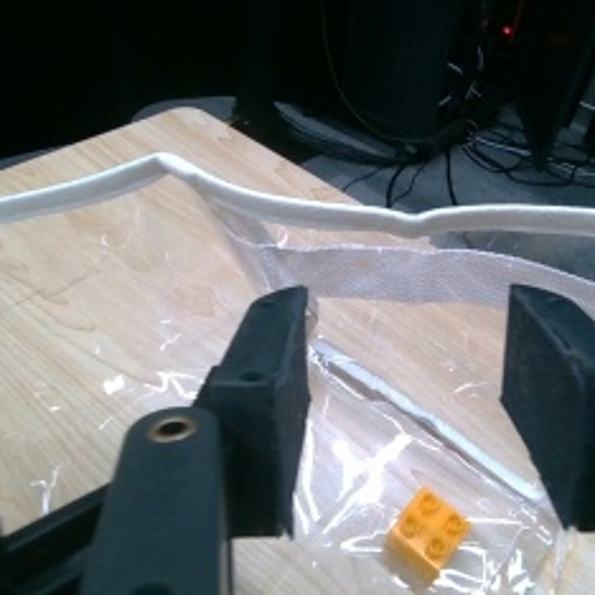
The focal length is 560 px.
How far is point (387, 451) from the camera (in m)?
0.328
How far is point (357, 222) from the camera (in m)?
0.180
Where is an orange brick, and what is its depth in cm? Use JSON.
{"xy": [428, 525], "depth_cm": 28.3}
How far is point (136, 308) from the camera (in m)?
0.380
